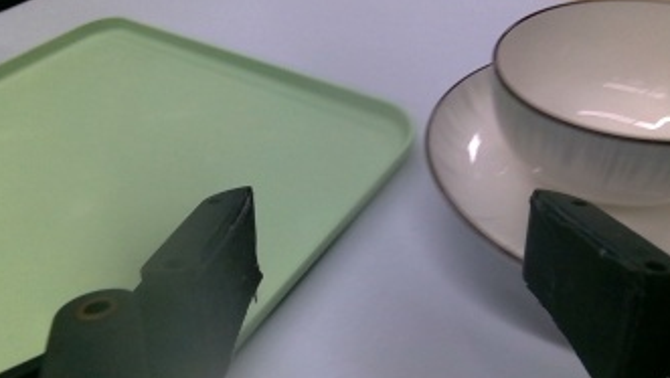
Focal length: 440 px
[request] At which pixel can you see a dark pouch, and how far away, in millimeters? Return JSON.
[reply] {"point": null, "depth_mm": null}
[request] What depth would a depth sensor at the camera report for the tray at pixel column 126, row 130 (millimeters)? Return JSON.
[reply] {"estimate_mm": 322}
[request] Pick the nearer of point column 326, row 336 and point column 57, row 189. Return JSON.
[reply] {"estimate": "point column 326, row 336"}
